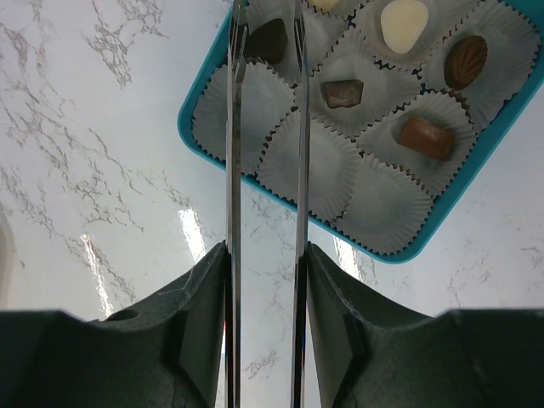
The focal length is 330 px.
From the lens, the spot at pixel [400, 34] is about 22.5 centimetres away.
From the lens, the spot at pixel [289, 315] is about 29.5 centimetres away.
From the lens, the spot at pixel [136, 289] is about 30.4 centimetres away.
